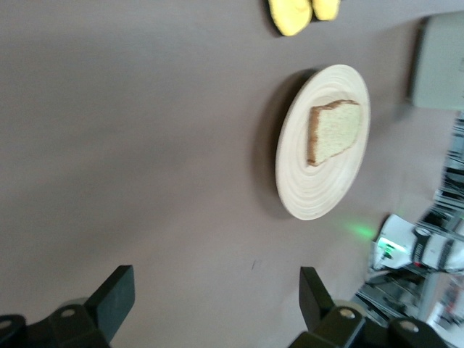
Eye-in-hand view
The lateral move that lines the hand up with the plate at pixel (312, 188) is 6.7 inches to the right.
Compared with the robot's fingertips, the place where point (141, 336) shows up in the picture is lower.
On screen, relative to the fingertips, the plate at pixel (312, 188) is higher.
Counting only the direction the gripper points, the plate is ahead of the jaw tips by 16.4 inches.
